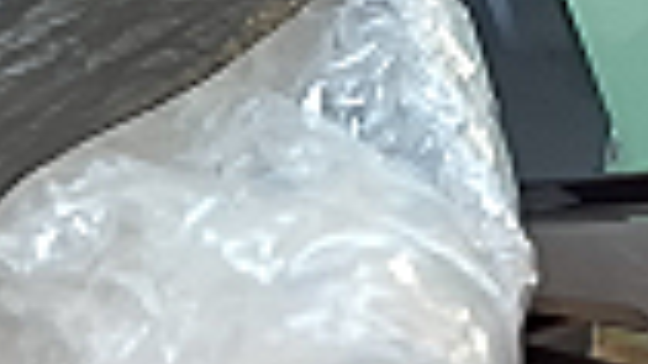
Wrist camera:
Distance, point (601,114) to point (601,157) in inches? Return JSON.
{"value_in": 1.9}

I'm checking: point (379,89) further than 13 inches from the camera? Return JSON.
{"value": false}

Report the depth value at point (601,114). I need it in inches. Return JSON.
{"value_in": 25.3}

